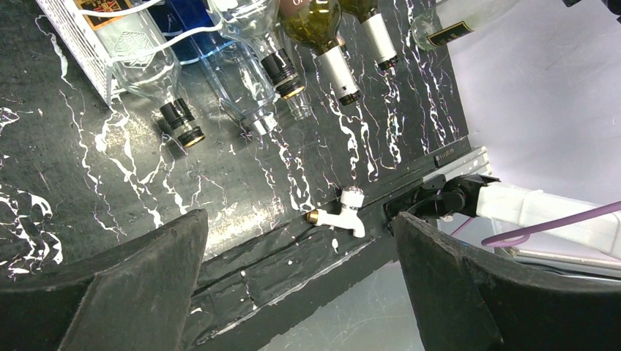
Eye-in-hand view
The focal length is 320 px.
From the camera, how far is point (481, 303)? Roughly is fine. About 8 cm.
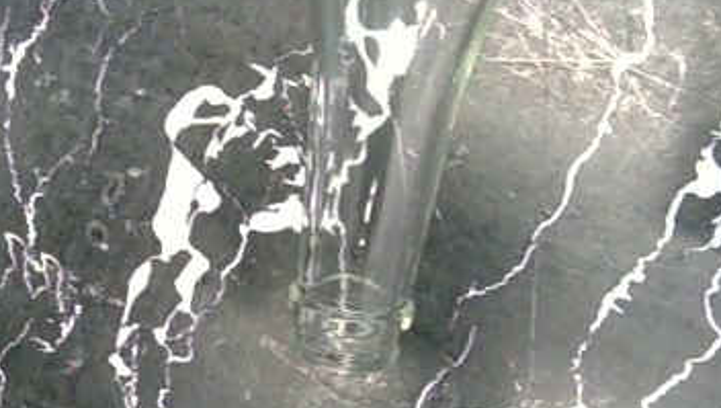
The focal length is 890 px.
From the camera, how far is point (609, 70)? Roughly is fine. About 25 cm.
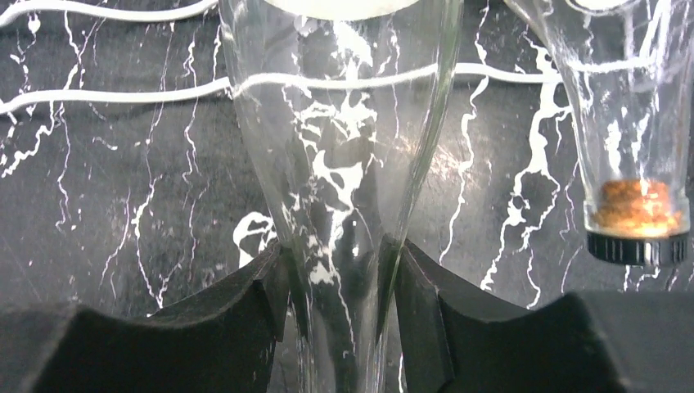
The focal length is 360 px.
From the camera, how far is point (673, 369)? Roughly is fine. About 3 cm.
